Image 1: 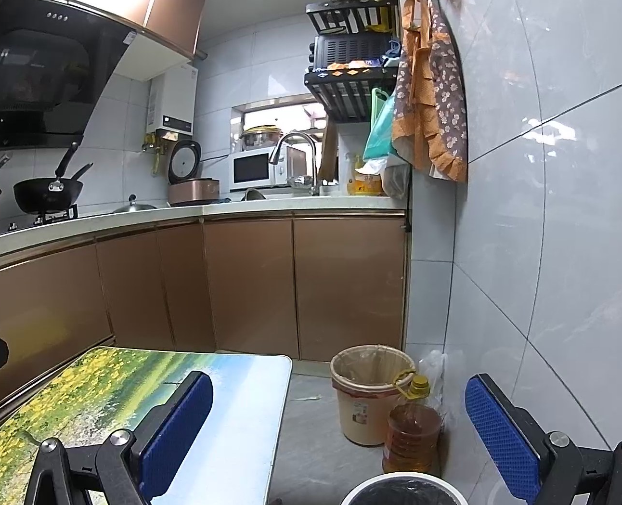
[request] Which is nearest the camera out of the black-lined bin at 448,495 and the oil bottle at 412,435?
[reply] The black-lined bin.
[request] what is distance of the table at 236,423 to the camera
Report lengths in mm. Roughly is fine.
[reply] ~398 millimetres.
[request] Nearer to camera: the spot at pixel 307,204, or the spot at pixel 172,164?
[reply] The spot at pixel 307,204.
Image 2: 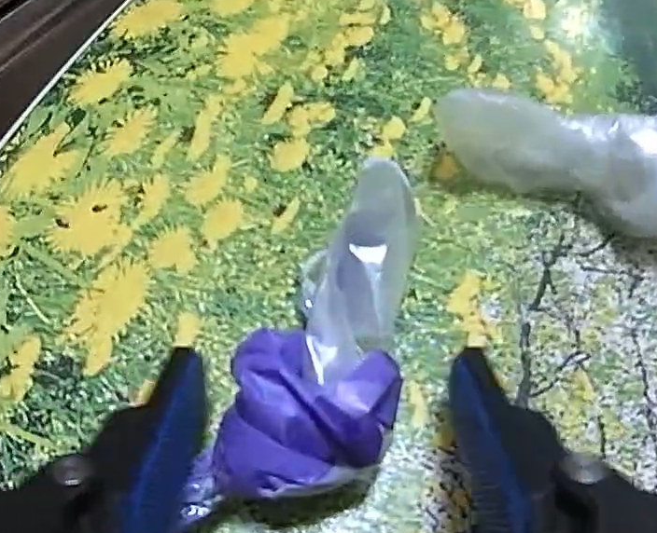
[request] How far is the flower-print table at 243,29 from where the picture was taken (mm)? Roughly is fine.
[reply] ~224 millimetres.
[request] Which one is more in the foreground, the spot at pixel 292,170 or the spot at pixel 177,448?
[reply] The spot at pixel 177,448.
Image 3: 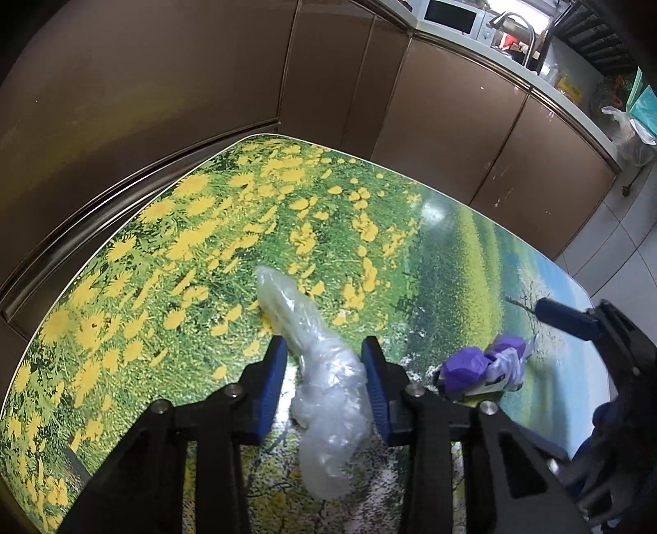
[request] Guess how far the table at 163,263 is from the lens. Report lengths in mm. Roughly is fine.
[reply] ~148 millimetres.
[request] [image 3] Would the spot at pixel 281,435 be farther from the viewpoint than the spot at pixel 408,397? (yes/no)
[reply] Yes.
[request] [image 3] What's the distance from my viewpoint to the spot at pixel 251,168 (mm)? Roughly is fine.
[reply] ~234 millimetres.
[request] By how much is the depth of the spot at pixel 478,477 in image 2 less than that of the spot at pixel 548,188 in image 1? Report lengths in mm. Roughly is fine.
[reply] 186 millimetres.
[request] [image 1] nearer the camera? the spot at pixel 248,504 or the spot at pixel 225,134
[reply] The spot at pixel 248,504.
